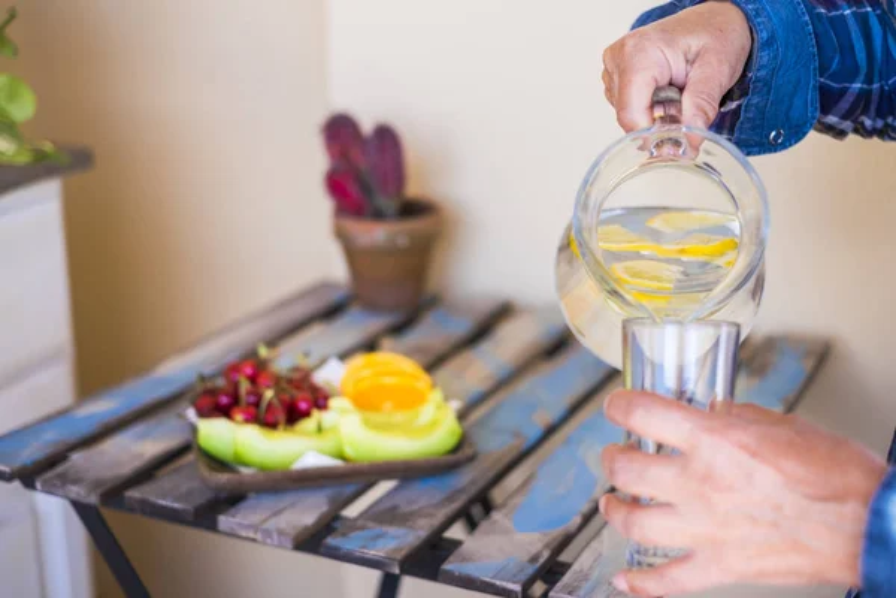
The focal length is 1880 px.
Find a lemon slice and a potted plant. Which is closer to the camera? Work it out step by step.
Lemon slice: pixel (689, 220), depth ≈ 139.3 cm
Potted plant: pixel (378, 216), depth ≈ 193.6 cm
Compare the depths: 139.3 < 193.6
Answer: lemon slice
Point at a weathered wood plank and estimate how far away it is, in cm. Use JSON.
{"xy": [181, 429], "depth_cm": 163.8}
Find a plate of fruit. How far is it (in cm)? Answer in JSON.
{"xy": [324, 425], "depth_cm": 157.7}
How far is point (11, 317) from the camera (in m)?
1.771
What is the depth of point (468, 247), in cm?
203.8
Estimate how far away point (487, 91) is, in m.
1.976
